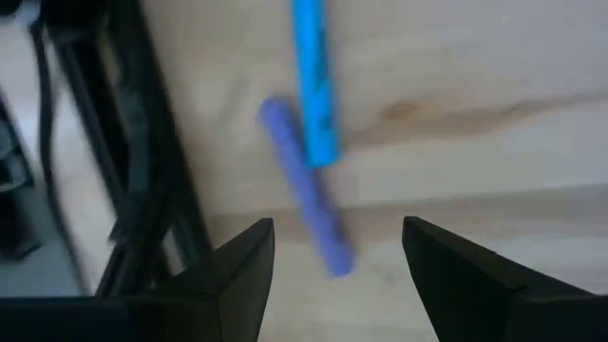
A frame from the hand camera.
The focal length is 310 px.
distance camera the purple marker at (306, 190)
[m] 0.195 metres
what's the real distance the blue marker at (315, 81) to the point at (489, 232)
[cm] 13.3 centimetres
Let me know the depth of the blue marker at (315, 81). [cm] 17.1 centimetres
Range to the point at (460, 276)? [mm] 72 millimetres
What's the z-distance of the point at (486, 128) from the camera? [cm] 16.2 centimetres
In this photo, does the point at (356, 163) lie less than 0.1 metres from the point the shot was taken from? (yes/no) No
